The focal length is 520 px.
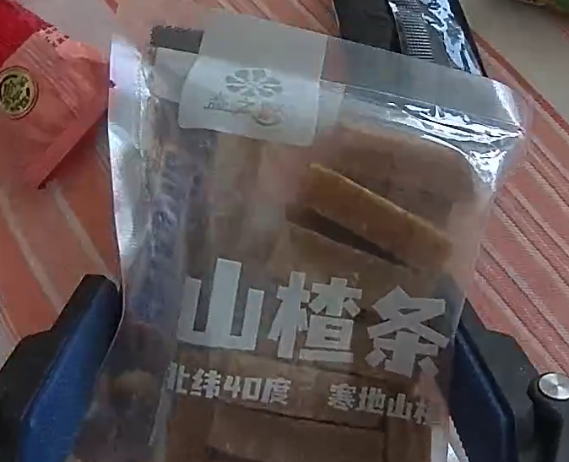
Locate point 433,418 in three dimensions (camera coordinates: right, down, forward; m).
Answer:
(0.030, 0.039, 0.098)

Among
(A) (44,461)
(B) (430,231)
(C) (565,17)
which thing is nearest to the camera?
(A) (44,461)

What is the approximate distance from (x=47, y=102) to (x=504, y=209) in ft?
0.424

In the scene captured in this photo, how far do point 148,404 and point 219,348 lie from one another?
0.81 inches

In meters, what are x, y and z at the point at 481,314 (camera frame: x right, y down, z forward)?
(0.052, 0.023, 0.130)

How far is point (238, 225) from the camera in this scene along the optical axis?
0.321 ft

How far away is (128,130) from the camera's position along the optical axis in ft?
0.327

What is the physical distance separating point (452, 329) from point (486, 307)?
0.128ft

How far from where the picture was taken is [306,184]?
0.097m

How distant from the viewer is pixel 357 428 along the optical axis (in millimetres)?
97

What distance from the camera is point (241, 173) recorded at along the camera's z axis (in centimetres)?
9.7

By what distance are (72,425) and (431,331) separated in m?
0.070

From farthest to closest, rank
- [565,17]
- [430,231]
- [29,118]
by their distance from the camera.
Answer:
[565,17] → [29,118] → [430,231]

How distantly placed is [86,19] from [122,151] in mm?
81

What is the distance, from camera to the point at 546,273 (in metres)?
0.132

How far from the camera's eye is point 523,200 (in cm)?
13.6

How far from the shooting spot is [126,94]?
0.099 metres

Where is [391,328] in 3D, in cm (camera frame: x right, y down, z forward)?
(2.0, 1.9, 9.7)

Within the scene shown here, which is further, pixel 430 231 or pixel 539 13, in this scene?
pixel 539 13

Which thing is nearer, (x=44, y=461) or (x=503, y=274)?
(x=44, y=461)

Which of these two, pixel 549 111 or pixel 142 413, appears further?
pixel 549 111

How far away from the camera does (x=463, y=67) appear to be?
133 millimetres

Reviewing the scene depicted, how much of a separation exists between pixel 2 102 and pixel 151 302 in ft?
0.249
